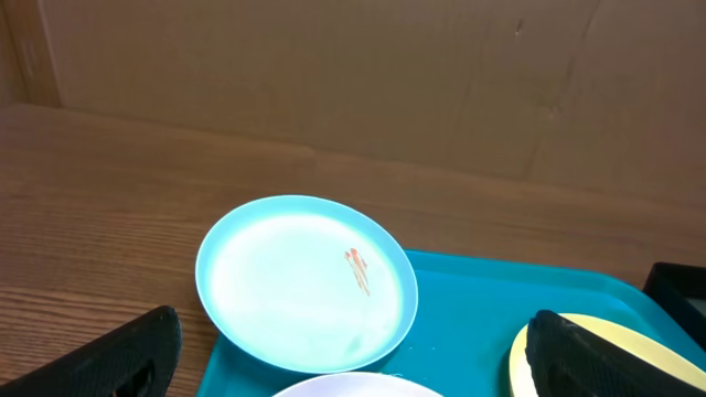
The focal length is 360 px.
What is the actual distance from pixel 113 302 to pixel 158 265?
50 mm

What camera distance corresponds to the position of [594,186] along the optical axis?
2.111 feet

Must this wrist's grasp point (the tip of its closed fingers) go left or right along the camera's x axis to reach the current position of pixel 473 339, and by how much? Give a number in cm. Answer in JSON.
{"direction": "right", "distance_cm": 10.3}

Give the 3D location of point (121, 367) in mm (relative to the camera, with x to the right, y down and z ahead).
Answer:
(-47, 34, 72)

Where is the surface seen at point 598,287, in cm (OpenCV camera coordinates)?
(26.6, 9.6, 38.7)

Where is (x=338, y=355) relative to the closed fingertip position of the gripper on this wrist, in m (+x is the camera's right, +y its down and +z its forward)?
(-0.012, 0.083, 0.172)

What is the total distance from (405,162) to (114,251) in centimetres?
43.2

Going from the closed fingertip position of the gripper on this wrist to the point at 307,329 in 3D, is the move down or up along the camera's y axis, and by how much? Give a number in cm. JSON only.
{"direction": "down", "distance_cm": 6.9}

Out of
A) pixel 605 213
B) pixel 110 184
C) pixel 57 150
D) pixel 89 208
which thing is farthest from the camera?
pixel 605 213

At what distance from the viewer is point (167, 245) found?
0.346 metres

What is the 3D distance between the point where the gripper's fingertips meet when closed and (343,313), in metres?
0.215

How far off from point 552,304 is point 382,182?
27.2 cm

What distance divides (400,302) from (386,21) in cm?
40.5

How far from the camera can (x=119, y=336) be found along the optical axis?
73mm

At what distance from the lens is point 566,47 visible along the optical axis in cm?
53.3

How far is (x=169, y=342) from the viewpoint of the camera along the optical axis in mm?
90

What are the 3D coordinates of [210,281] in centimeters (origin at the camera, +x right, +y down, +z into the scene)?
(-11.2, 6.4, 27.6)

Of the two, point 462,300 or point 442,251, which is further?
point 442,251

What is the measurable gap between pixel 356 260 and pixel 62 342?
0.232 metres

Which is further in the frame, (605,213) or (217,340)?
(605,213)

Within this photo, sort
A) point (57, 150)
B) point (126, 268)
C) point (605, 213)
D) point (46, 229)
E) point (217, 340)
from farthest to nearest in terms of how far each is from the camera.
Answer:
point (605, 213) → point (57, 150) → point (46, 229) → point (126, 268) → point (217, 340)

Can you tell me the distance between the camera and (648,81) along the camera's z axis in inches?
21.86

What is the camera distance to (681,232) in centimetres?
55.0

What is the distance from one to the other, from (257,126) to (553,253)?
47.5 centimetres

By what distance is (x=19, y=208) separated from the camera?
0.358 m

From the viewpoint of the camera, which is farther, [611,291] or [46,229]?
[611,291]

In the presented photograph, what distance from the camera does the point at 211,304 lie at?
0.259m
